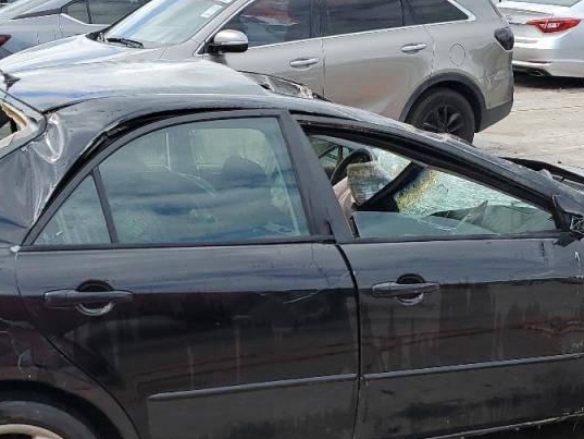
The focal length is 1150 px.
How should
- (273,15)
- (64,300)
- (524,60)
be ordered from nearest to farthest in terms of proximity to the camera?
(64,300), (273,15), (524,60)

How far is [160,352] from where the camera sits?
147 inches

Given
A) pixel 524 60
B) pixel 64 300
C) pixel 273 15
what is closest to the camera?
pixel 64 300

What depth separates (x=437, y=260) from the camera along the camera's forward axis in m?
4.20

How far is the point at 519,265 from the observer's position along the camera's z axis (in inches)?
170

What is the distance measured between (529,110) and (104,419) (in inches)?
439

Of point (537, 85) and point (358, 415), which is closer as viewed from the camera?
point (358, 415)

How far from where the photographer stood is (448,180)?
4.54m

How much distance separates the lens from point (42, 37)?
12.9m

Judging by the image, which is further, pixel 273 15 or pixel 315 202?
pixel 273 15

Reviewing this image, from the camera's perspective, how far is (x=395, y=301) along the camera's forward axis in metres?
4.07

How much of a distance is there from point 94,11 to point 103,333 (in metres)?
10.8

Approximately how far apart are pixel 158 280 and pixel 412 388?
1058 mm

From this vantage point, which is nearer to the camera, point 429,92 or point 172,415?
point 172,415

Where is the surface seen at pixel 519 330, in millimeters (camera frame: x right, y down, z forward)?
(855, 418, 4317)

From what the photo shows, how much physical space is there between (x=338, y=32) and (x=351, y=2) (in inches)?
12.3

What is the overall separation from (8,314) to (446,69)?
719 cm

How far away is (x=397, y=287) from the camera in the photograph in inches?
160

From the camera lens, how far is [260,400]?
3.91 metres

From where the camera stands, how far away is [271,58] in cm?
969

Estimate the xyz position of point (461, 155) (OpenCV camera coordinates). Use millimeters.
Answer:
(647, -241, 4443)

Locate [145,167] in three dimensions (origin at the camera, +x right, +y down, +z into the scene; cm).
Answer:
(-50, -17, 390)

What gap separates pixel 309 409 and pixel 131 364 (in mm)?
686
